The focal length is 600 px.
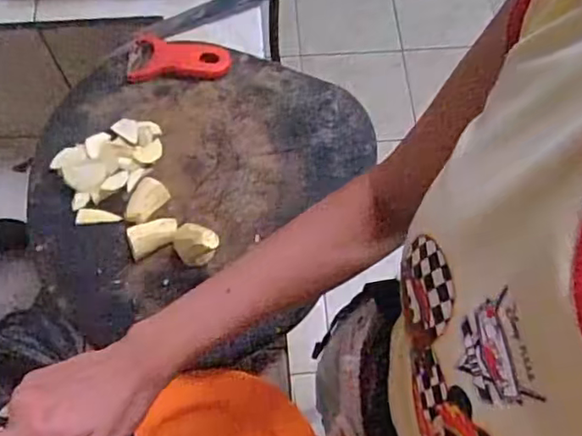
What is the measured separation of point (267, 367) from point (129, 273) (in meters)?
0.170

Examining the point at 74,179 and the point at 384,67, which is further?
the point at 384,67

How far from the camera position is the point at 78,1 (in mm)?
791

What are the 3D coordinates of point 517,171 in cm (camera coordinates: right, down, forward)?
(9.2, -1.9, 24.4)

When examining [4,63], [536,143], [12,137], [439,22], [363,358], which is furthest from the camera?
[439,22]

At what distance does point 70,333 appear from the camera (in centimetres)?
56.8

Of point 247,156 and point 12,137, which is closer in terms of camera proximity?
point 247,156

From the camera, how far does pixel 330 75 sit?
1.700 meters

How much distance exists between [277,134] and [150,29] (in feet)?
0.849

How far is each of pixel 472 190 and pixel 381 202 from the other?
0.169m

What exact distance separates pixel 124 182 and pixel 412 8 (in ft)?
4.890

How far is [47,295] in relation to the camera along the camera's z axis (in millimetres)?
582

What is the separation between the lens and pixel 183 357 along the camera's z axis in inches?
15.92

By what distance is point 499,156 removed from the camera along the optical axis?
25.6cm

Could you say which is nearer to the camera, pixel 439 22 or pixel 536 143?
pixel 536 143

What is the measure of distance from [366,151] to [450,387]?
412 millimetres

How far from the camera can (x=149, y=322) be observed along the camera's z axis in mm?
415

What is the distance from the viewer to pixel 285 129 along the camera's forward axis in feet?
2.177

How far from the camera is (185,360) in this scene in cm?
40.5

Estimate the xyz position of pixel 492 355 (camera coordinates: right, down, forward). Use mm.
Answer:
(83, 56, 248)

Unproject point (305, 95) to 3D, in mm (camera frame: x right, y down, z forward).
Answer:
(16, -139, 678)

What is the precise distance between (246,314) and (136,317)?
20.2 cm

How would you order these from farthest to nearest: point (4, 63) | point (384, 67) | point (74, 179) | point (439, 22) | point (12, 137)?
point (439, 22) → point (384, 67) → point (12, 137) → point (4, 63) → point (74, 179)
